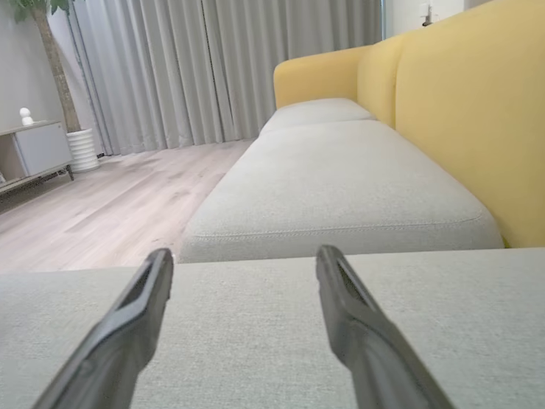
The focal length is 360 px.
Where along the depth axis is pixel (434,58), counting from the camera?

It's about 1.05 m away.

Where along the depth axis is pixel (312,371), counting from the camera?

It's about 0.25 m away.

Where along the depth axis is pixel (426,13), counting from the camera?

It's about 2.05 m away.

Where along the depth axis is pixel (97,89), counting from the camera?

It's about 3.71 m away.

Where along the depth axis is pixel (70,17), counting from the camera?

It's about 3.51 m away.

Where along the depth axis is pixel (120,193), counting from the camera?

It's about 2.31 m away.

How far does pixel (141,94) lie from the point of view of this shot?

That's 3.69 m.

Work out how far pixel (120,193) is from pixel (141,94).

It's about 1.77 m.

